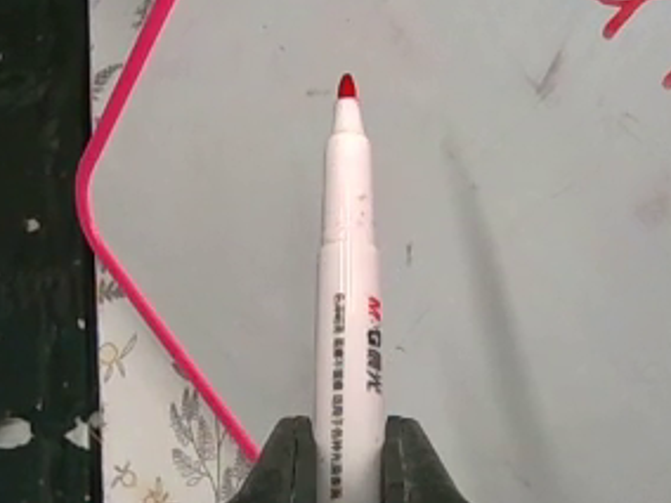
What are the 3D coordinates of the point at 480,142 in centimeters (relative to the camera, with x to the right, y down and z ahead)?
(3.7, -2.7, 23.5)

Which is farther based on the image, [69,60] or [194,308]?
[69,60]

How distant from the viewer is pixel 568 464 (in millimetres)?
241

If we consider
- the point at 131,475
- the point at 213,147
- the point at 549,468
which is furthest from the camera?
the point at 131,475

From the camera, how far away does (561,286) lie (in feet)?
0.76

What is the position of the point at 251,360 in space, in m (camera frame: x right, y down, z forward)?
(-0.028, 0.037, 0.311)

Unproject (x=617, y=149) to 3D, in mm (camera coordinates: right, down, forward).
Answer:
(65, -23, 212)

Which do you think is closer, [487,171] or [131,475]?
[487,171]

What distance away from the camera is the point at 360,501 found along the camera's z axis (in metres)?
0.12

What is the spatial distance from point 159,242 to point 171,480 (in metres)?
0.09

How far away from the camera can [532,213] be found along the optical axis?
0.23 meters

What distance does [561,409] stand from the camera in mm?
240

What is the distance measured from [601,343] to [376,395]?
0.373 ft

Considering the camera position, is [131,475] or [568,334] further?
[131,475]

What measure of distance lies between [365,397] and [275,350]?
0.576 ft

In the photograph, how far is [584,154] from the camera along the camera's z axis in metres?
0.22

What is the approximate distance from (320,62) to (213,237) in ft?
0.25

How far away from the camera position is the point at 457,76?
236mm

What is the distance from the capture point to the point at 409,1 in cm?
24.0

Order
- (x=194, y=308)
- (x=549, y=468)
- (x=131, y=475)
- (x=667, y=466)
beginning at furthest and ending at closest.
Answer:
(x=131, y=475) → (x=194, y=308) → (x=549, y=468) → (x=667, y=466)

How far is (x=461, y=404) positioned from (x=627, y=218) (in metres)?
0.07

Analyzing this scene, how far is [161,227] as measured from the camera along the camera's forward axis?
32.4 centimetres

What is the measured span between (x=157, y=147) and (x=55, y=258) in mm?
108
